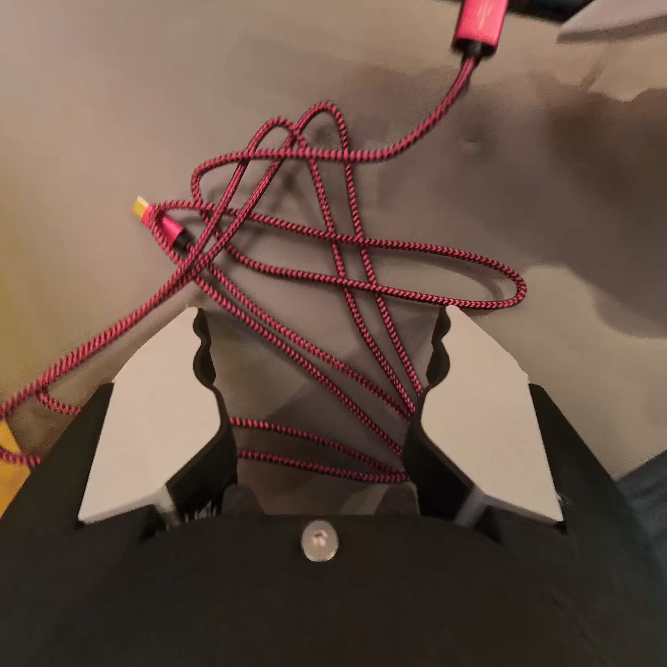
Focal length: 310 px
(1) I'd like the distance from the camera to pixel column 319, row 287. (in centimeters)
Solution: Approximately 14.1 centimeters
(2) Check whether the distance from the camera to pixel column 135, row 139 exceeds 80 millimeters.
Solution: Yes
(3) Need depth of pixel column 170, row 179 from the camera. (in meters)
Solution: Approximately 0.135 meters
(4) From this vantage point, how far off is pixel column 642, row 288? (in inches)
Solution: Approximately 5.9 inches
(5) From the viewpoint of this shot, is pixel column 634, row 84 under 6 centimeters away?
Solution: No
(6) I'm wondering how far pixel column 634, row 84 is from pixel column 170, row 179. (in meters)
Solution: Approximately 0.221 meters
